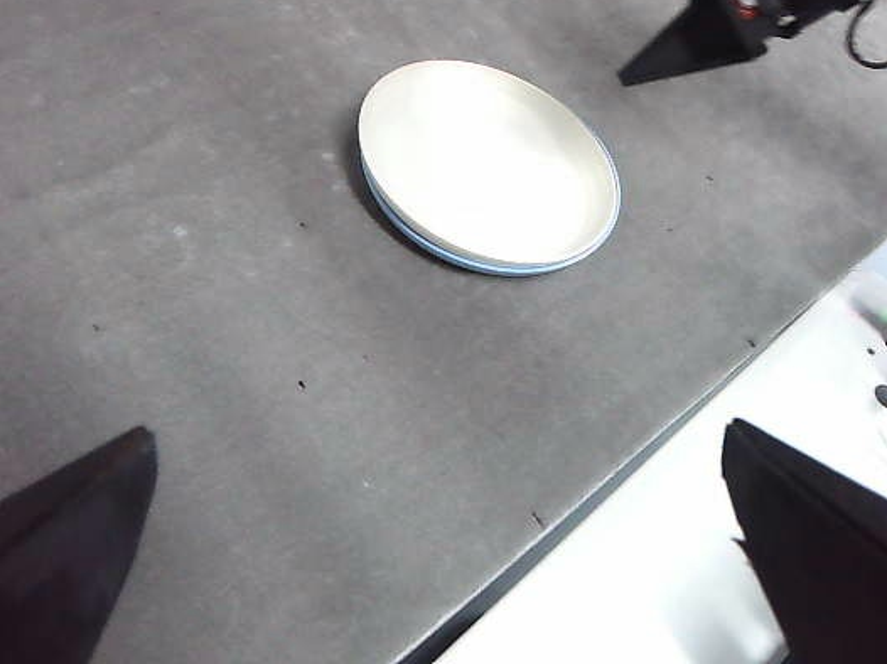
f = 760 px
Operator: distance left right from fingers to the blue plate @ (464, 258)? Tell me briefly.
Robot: Around 1.4 cm to the right.
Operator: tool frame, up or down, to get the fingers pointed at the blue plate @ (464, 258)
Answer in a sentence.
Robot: It's down in the gripper's frame.
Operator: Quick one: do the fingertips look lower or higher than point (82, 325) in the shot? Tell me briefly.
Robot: The fingertips are lower in the shot.
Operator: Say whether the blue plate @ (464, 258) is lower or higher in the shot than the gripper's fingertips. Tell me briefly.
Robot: In the shot, the blue plate @ (464, 258) appears higher than the gripper's fingertips.
